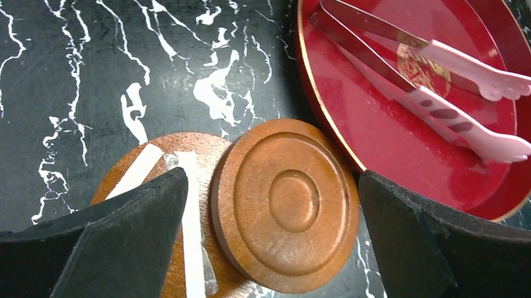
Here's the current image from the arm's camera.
Prompt: How far the fingers are from the red plate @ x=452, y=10 in cm? A rough figure will do. Spell it out.
Response: thirty-two centimetres

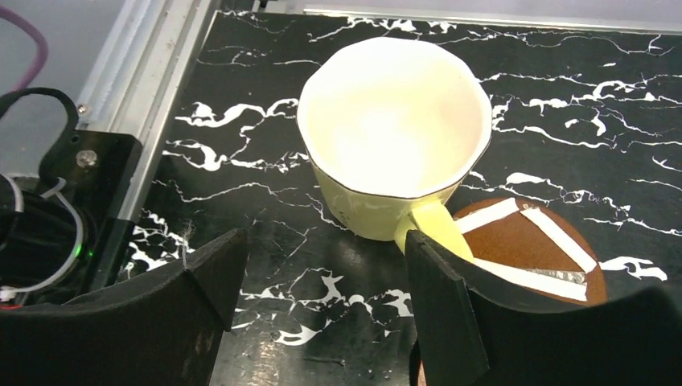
Prompt: How far the fingers are from the yellow mug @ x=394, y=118 in cm? A rough figure will do. Spell it out.
Response: seven centimetres

